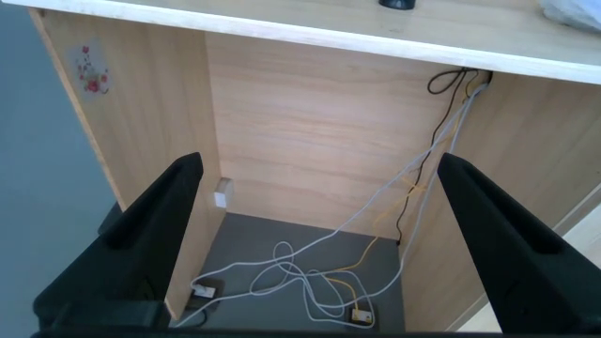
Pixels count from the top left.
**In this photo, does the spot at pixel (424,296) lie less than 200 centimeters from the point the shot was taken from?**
yes

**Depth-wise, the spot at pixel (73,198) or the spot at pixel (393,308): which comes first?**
The spot at pixel (393,308) is the nearer one.

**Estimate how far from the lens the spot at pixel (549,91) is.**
Looks like 56.7 centimeters.

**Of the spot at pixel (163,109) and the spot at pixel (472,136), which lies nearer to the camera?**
The spot at pixel (163,109) is nearer the lens.

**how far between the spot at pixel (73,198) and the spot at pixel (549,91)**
I'd say 161.7 centimeters.

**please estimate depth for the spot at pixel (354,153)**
About 102.8 centimeters.

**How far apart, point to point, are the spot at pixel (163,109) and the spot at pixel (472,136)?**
Estimated: 74.4 centimeters.

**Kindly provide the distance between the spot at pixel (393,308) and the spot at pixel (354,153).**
It's about 55.6 centimeters.

